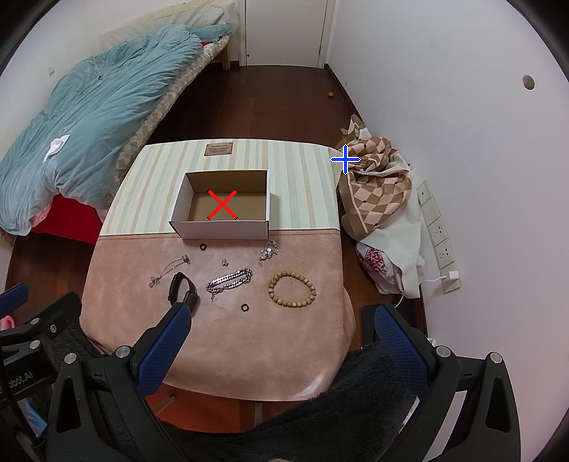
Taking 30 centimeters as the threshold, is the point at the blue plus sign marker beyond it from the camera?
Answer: Yes.
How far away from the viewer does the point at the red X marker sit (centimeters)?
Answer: It's 45.8 centimeters away.
